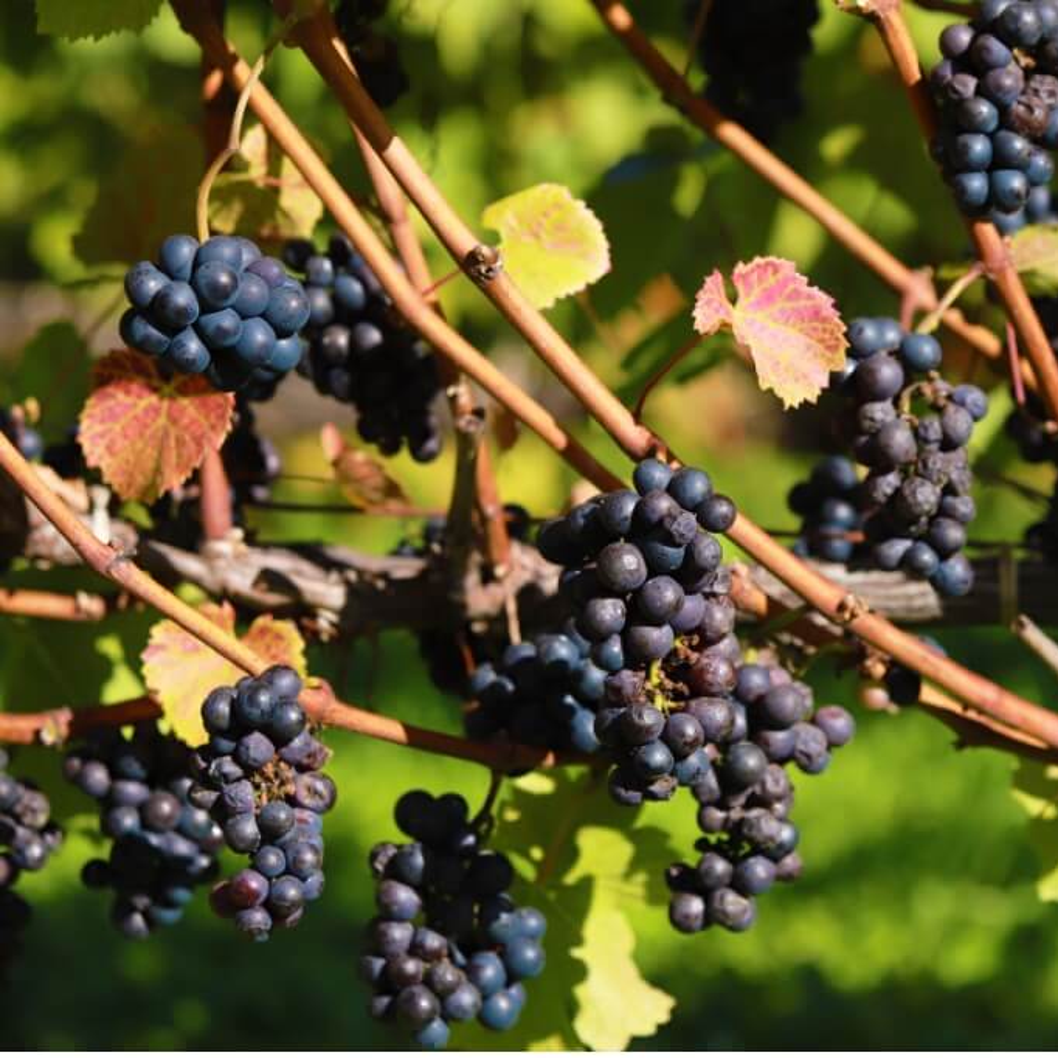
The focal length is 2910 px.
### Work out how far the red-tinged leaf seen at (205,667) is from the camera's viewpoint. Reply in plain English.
Relative to the camera, the red-tinged leaf seen at (205,667) sits at a depth of 0.86m.

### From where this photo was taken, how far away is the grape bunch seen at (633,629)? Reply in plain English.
The scene depth at the grape bunch seen at (633,629) is 0.78m.

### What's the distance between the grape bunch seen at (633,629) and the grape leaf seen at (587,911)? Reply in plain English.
The Euclidean distance from the grape bunch seen at (633,629) to the grape leaf seen at (587,911) measures 0.23m.

